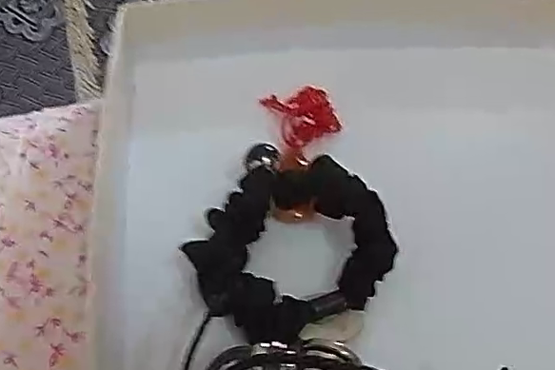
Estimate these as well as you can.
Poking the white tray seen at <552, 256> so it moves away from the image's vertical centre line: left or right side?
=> left
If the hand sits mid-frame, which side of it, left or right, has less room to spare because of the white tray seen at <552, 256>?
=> right
